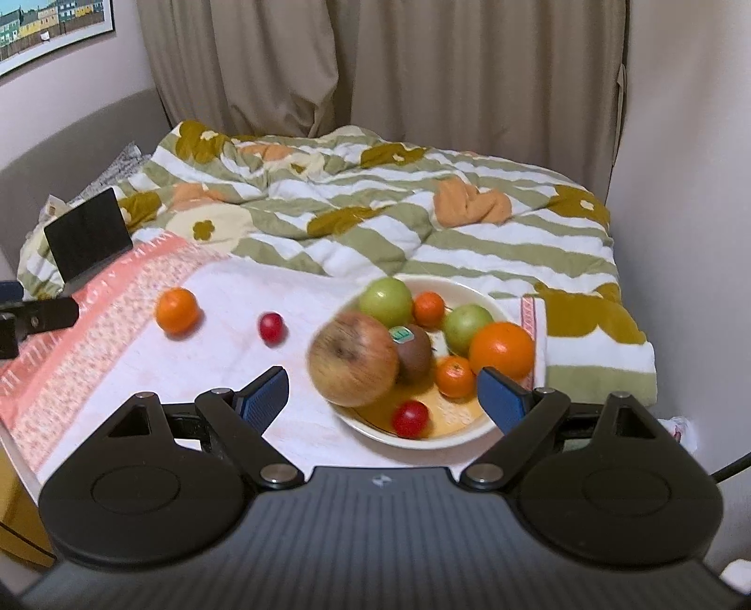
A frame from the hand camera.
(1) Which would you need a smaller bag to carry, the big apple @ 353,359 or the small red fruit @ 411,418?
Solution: the small red fruit
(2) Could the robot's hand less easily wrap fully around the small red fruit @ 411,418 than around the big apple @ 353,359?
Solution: no
